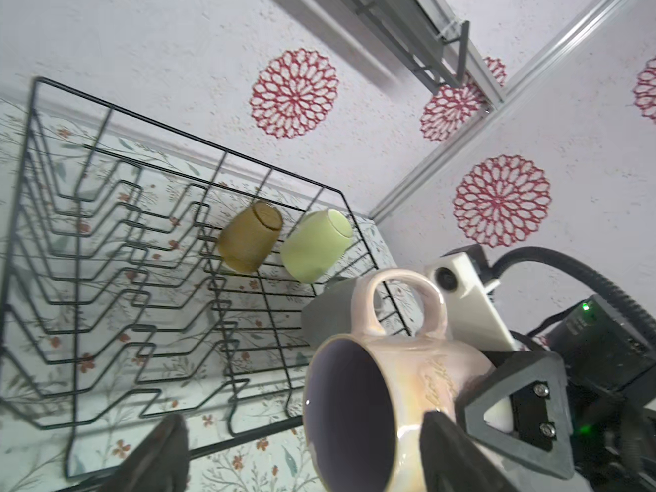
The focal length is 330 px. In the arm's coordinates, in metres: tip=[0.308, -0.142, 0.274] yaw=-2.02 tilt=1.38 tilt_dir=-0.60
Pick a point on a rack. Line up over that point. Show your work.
Rack: pixel (136, 333)
Where the gripper would land: below the picture
Gap right in the picture ≈ -0.017 m
Gap up in the picture ≈ 0.174 m
Picture right, in the arm's axes = (cos(yaw), sin(yaw)) = (cos(-2.02), sin(-2.02)) = (-0.434, -0.901)
Picture up, in the arm's axes = (-sin(yaw), cos(yaw)) = (0.901, -0.434)
Move = gap right · picture right + gap up · picture up = -0.017 · (-0.434, -0.901) + 0.174 · (0.901, -0.434) = (0.164, -0.060) m
Target = tip + move = (0.308, -0.142) + (0.164, -0.060) = (0.472, -0.202) m
Length of the move = √(0.164² + (-0.060)²) = 0.175 m
Already lined up (within 0.02 m)? 0.175 ≥ 0.02, so no
